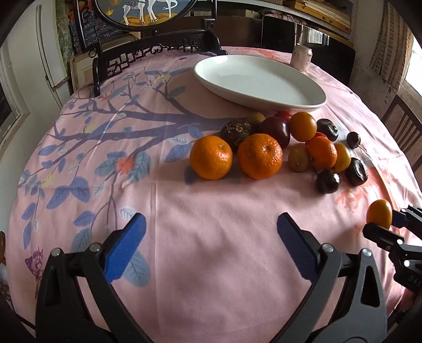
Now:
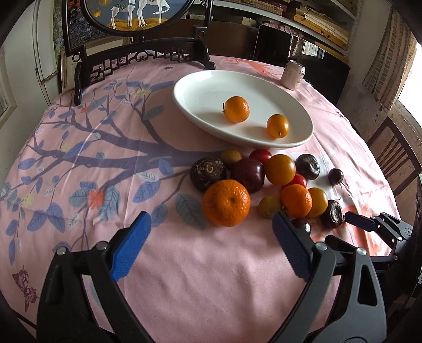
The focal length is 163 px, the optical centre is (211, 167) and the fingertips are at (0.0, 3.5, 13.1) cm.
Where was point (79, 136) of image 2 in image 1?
[103, 118]
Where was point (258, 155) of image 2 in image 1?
[280, 116]
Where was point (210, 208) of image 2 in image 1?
[248, 157]
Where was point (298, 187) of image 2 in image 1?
[323, 138]
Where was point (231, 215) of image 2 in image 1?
[269, 162]
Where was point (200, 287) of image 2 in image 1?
[240, 242]
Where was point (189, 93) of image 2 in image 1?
[209, 72]
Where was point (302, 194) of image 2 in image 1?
[328, 144]
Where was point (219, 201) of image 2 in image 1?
[256, 149]
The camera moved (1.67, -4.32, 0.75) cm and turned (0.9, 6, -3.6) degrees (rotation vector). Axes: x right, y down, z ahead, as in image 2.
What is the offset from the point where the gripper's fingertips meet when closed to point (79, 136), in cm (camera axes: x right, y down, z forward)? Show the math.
In image 1: (103, 118)
Lens distortion: too large to triangulate
Depth by eye ≈ 20.4 cm
Right of the camera ≈ -22.3 cm
Down from the camera ≈ -5.3 cm
Offset = (right, down, depth) - fingertips = (-22.3, -5.3, 20.4) - (0.0, 3.5, 13.1) = (-22.3, -8.8, 7.3) cm
Between the fingers? no
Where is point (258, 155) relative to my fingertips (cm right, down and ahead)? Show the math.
In image 1: (280, 116)
Lens distortion: too large to triangulate
Depth by eye ≈ 19.4 cm
Right of the camera ≈ 5.8 cm
Down from the camera ≈ -1.5 cm
Offset = (right, down, depth) - fingertips = (5.8, -1.5, 19.4) - (0.0, 3.5, 13.1) = (5.8, -5.0, 6.3) cm
Between the fingers? no
